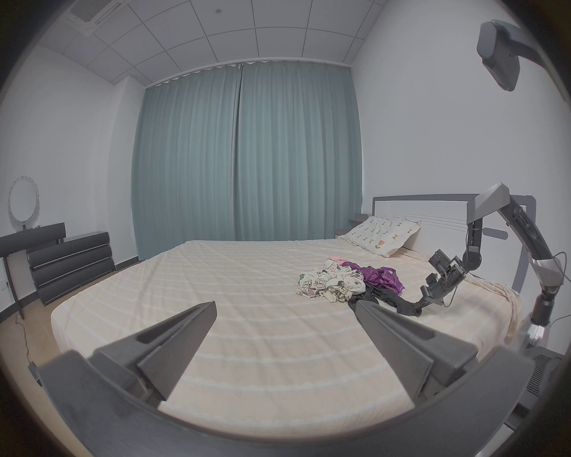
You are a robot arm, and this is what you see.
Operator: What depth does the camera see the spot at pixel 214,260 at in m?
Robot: 0.98 meters
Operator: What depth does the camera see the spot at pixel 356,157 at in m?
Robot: 1.78 meters
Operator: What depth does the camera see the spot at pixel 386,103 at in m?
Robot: 1.11 meters
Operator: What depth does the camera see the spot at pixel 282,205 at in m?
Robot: 1.84 meters
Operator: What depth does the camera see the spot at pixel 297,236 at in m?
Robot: 1.90 meters
